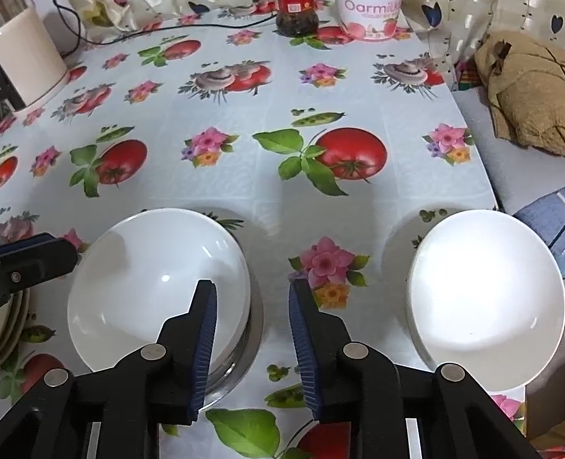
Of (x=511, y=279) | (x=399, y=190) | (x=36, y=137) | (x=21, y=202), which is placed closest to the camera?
(x=511, y=279)

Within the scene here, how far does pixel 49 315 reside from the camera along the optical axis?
0.766 feet

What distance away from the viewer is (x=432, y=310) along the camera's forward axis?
0.613 ft

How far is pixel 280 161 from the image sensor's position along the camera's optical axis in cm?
29.4

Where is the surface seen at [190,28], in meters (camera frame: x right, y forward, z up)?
(-0.162, 0.495, 0.367)

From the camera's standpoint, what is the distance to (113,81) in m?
0.427

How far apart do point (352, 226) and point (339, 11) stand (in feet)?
1.111

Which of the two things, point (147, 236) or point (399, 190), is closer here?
point (147, 236)

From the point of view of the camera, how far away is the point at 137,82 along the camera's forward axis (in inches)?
16.15

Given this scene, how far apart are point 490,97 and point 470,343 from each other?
467 mm

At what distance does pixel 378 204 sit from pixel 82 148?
1.158ft

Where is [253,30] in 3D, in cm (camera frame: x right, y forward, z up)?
(-4.0, 45.4, 32.0)

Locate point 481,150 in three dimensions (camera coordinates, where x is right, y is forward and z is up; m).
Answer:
(0.366, 0.497, 0.133)

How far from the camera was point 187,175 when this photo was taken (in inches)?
11.75

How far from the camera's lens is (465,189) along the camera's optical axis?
254 mm

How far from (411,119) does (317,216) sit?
156 millimetres

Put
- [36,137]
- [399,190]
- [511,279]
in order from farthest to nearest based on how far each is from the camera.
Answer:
[36,137], [399,190], [511,279]

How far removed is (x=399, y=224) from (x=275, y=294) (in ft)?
0.366

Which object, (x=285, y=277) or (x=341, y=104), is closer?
(x=285, y=277)

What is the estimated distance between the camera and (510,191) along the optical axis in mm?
452

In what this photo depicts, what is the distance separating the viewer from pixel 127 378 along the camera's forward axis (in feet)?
0.216

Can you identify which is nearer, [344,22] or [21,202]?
[21,202]

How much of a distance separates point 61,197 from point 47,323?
0.152 meters
